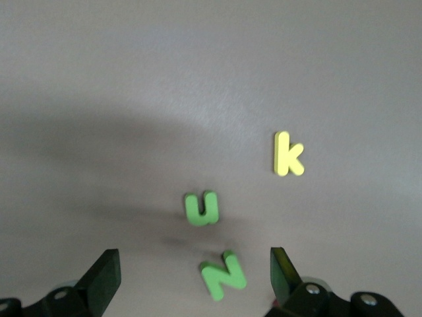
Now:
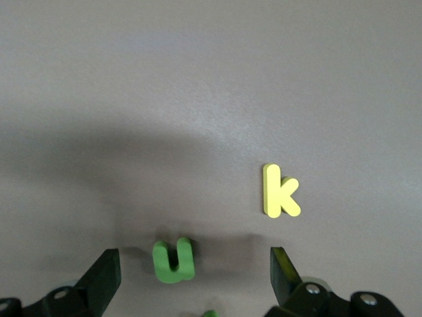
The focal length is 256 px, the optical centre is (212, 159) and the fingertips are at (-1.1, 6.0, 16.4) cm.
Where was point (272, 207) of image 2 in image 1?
[281, 167]
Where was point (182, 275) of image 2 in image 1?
[209, 219]
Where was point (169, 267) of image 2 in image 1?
[198, 212]
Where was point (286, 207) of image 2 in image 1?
[292, 167]
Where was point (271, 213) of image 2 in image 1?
[280, 172]
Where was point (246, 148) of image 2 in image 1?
[261, 119]
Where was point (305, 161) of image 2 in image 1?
[309, 130]
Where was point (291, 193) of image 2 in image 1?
[297, 156]
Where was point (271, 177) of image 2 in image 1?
[281, 143]
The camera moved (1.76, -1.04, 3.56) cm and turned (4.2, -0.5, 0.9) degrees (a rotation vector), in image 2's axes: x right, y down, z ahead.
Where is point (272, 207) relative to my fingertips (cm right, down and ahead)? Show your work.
Match in image 1: (281, 167)
Lens distortion: small
Corrected for the turn = (281, 167) rotated by (-4.2, 0.5, -0.9) degrees = (284, 185)
Disparity in y = 185 - 207 = -22 px
Pixels from centre = 185 - 159 = 26 px
Depth = (focal length · move down - pixels from centre · move ahead) / disparity = (256 · (-1.04) - 26 · 3.56) / (-22) = (-266.24 - 92.56) / (-22) = -358.8 / (-22) = 16.3 cm
Right of the camera = (x - centre x) · depth / focal length = (272 - 212) · 16.3 / 256 = 3.8 cm
Down from the camera = (y - centre y) · depth / focal length = (207 - 159) · 16.3 / 256 = 3.1 cm
From the fingertips = (right, down, depth) - fingertips = (3.8, 3.1, 16.3) - (-1.1, 6.0, 16.4) = (4.9, -2.9, -0.1) cm
Is that point where the fingertips would close? no
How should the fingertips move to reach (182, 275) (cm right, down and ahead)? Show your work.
Match in image 1: (209, 219)
Lens distortion: small
Corrected for the turn = (209, 219) rotated by (-4.2, 0.5, -0.9) degrees = (212, 239)
Disparity in y = 239 - 275 = -36 px
Pixels from centre = 239 - 159 = 80 px
Depth = (focal length · move down - pixels from centre · move ahead) / disparity = (256 · (-1.04) - 80 · 3.56) / (-36) = (-266.24 - 284.8) / (-36) = -551.04 / (-36) = 15.3 cm
Right of the camera = (x - centre x) · depth / focal length = (182 - 212) · 15.3 / 256 = -1.8 cm
Down from the camera = (y - centre y) · depth / focal length = (275 - 159) · 15.3 / 256 = 6.9 cm
From the fingertips = (right, down, depth) - fingertips = (-1.8, 6.9, 15.3) - (-1.1, 6.0, 16.4) = (-0.7, 0.9, -1.1) cm
Is that point where the fingertips would close? yes
